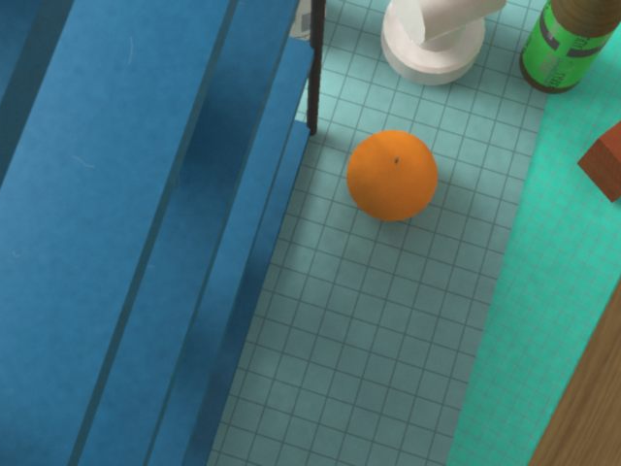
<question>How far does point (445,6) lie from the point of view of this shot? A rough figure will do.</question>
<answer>830 millimetres</answer>
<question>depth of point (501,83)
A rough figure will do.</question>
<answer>952 millimetres</answer>
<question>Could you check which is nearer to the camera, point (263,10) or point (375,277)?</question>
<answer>Point (263,10)</answer>
